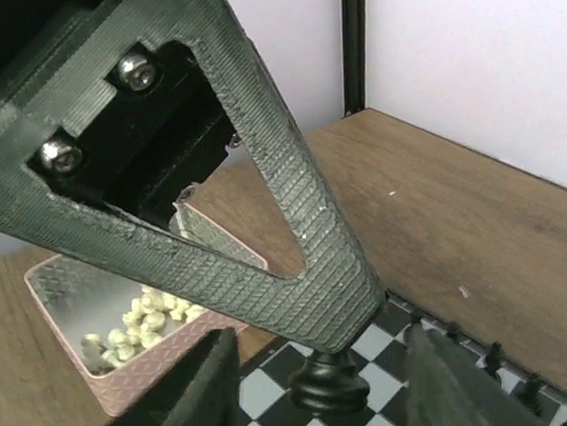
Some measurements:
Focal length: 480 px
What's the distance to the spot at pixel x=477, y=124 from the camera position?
68.0cm
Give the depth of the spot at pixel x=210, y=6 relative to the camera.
8.7cm
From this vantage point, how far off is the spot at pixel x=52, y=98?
8.8cm
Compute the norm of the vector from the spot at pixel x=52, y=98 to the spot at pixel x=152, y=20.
2.3cm
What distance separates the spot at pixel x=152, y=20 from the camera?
8.8cm
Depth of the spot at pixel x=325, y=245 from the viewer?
8.8cm
